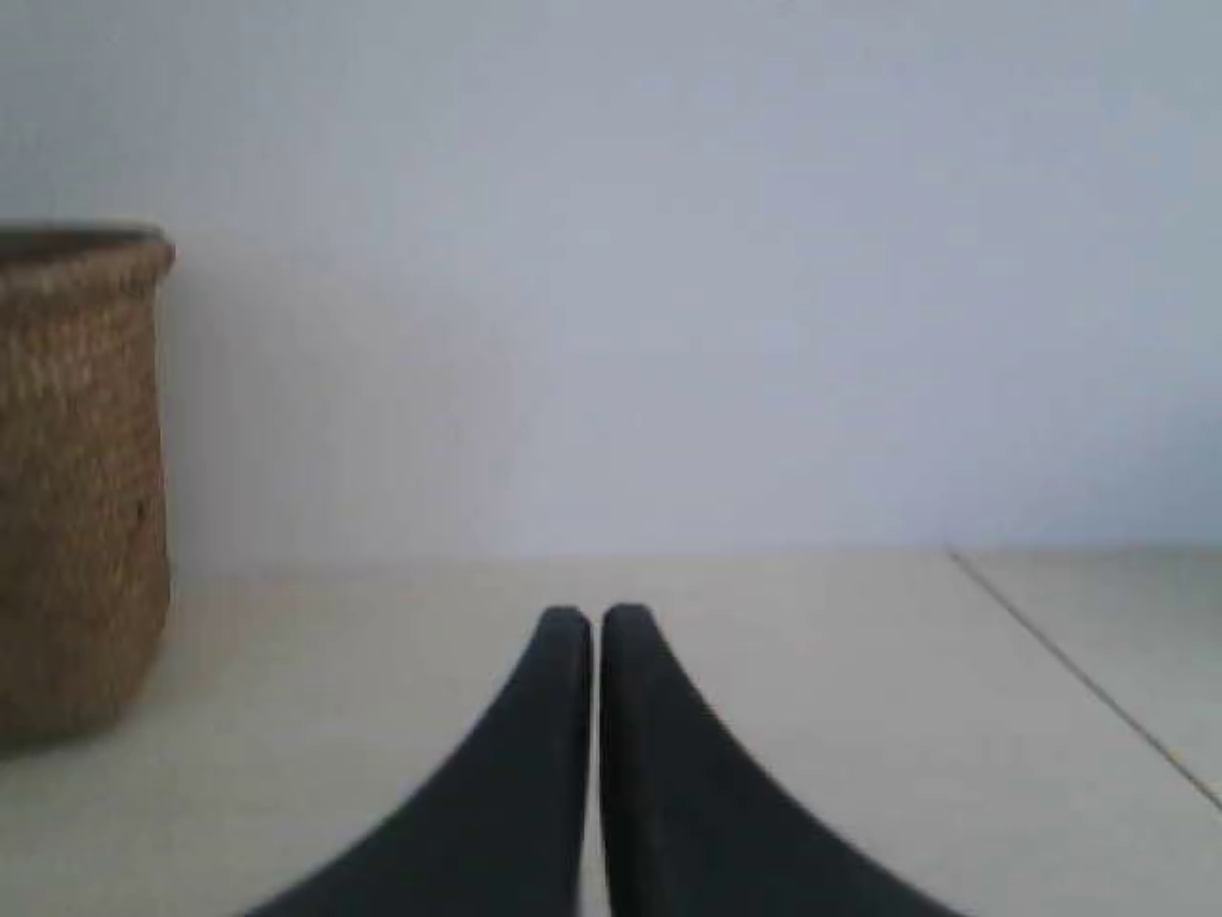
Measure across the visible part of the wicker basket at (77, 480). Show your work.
Actual size ≈ 29.7 cm
Edges: (87, 226), (87, 732)
Size in the image = 732 - 226 = 506 px
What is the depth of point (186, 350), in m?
0.628
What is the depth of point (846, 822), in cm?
44.4
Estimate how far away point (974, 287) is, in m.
0.662
